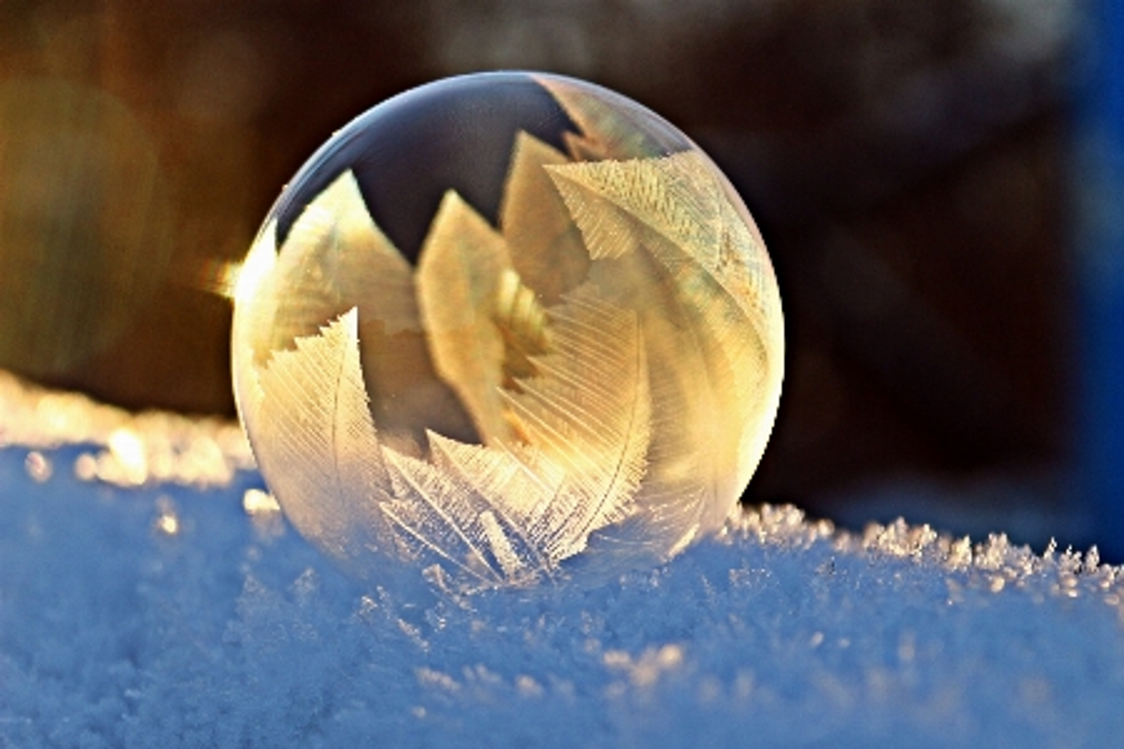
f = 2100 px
Operator: Looking at the picture, what's the actual width of the frost-covered sphere near [508, 338]?
Options: 0.049 m | 0.031 m
Robot: 0.049 m
Operator: The frost-covered sphere near [508, 338] is how far from the camera?
Options: 0.339 m | 0.185 m
Robot: 0.185 m
